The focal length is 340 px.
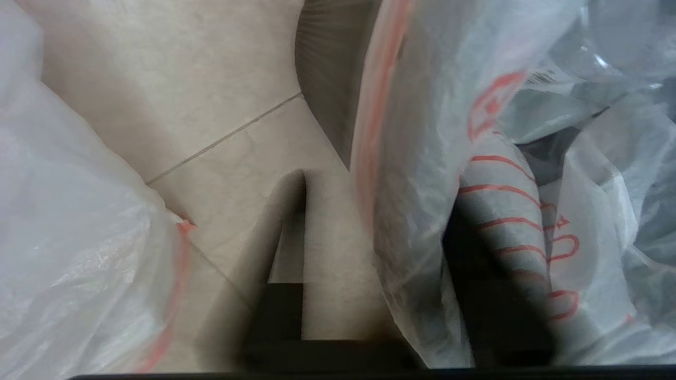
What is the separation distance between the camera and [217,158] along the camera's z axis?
348 millimetres

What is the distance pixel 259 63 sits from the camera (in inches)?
13.15

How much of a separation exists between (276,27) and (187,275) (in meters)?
0.276

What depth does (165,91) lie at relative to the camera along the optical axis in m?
0.319

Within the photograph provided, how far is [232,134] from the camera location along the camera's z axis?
34.8 cm

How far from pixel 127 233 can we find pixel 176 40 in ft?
0.580

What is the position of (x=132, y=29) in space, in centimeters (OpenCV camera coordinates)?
(-17.6, -14.1, 29.1)

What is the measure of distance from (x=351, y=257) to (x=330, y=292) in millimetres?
58

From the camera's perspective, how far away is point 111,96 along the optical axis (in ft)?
0.998

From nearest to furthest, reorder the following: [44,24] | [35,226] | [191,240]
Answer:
1. [35,226]
2. [44,24]
3. [191,240]

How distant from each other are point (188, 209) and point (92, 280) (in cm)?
12.0

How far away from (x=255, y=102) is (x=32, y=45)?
177mm

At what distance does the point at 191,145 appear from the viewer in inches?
13.37

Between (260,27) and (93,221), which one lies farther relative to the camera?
(260,27)

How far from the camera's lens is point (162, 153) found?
13.12 inches

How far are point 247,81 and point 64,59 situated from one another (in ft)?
0.486

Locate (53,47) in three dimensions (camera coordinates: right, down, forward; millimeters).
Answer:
(-230, -119, 276)

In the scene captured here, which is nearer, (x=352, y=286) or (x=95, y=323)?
(x=95, y=323)

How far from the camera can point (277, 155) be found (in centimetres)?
36.3

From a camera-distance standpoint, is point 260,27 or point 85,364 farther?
point 260,27

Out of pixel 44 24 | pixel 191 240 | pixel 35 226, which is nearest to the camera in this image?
pixel 35 226

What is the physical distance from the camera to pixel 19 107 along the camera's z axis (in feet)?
0.611

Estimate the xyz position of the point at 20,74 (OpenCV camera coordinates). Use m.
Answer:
(-0.173, -0.066, 0.186)
